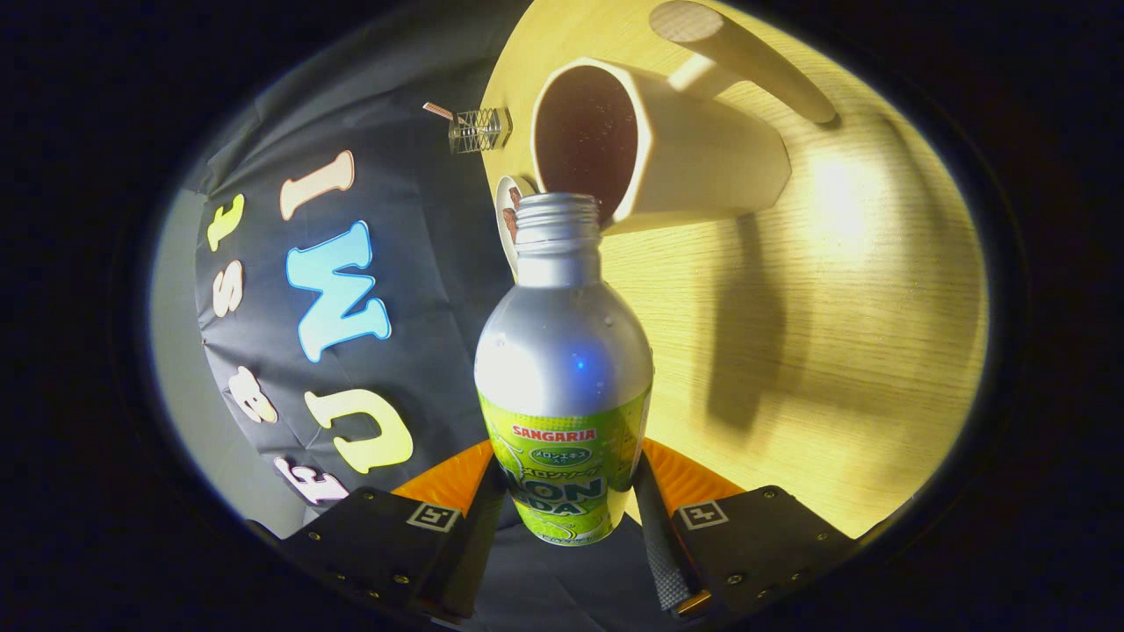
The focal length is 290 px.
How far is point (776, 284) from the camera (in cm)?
13.3
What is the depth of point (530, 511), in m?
0.107
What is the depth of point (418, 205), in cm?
60.0
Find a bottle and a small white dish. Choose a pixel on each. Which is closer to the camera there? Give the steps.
Bottle: pixel (564, 352), depth ≈ 7.9 cm
Small white dish: pixel (509, 181), depth ≈ 41.7 cm
Depths: 7.9 < 41.7
Answer: bottle
